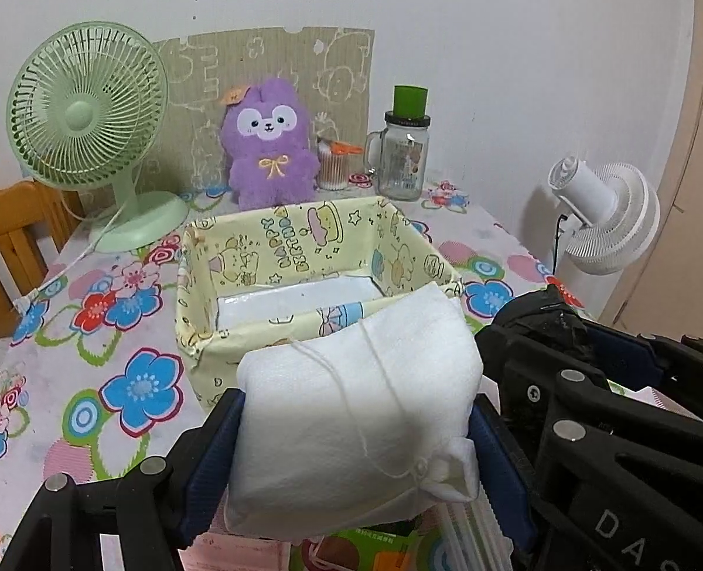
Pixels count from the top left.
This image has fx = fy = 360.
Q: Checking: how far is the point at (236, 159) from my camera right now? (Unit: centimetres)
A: ~50.3 cm.
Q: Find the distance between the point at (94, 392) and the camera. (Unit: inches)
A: ~10.2 in.
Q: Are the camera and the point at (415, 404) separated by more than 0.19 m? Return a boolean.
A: False
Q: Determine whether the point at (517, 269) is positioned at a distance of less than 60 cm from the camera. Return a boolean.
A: True
